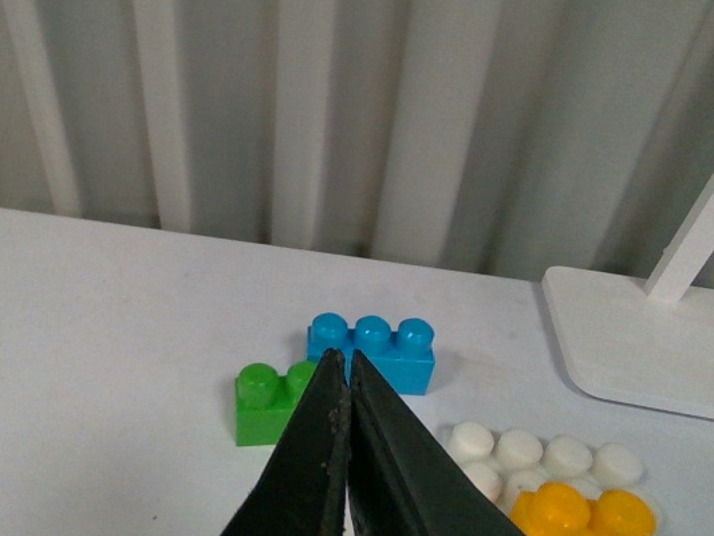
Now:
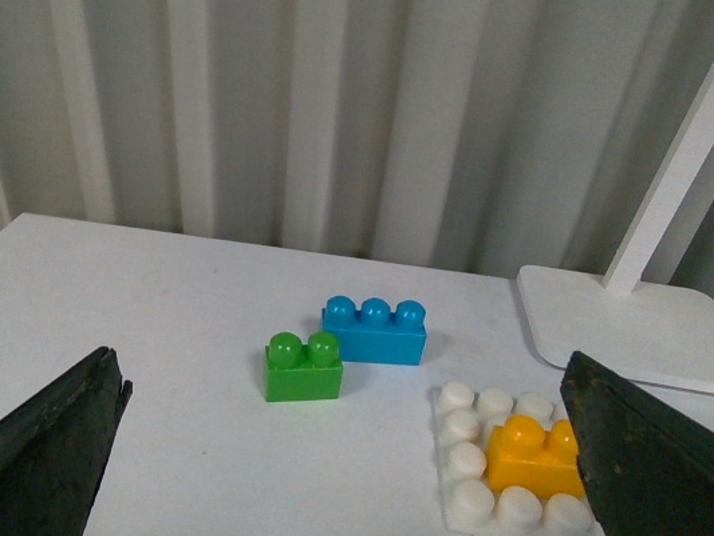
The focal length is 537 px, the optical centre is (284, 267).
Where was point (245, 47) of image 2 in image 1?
[221, 8]
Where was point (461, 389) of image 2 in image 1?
[477, 434]
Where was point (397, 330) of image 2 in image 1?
[398, 355]
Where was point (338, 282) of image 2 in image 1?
[331, 287]
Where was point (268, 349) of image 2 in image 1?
[238, 383]
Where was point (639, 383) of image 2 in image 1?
[695, 418]
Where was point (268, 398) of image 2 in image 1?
[239, 442]
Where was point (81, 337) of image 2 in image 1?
[18, 361]
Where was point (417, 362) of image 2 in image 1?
[423, 392]
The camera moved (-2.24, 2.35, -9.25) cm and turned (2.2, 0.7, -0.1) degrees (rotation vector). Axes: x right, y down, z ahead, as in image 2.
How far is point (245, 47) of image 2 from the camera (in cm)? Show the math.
In image 1: (221, 8)
Lens distortion: small
Without the rotation = (221, 8) rotated by (-2.2, -0.7, 0.1) degrees = (216, 32)
Shift in x = 216 − 245 = -29 px
Pixels from centre = 216 − 284 = -68 px
Depth = (focal length × move right − pixels from centre × move ahead) / shift = (537 × (-2.24) − (-68) × (-9.25)) / (-29) = (-1202.88 − 629) / (-29) = -1831.88 / (-29) = 63.2 cm
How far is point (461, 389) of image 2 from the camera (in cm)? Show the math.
In image 1: (477, 434)
Lens distortion: small
Without the rotation = (477, 434) rotated by (-2.2, -0.7, 0.1) degrees = (472, 456)
Shift in y = 456 − 389 = 67 px
Pixels from centre = 456 − 267 = 189 px
Depth = (focal length × move down − pixels from centre × move ahead) / shift = (537 × 2.35 − 189 × (-9.25)) / 67 = (1261.95 − (-1748.25)) / 67 = 3010.2 / 67 = 44.9 cm
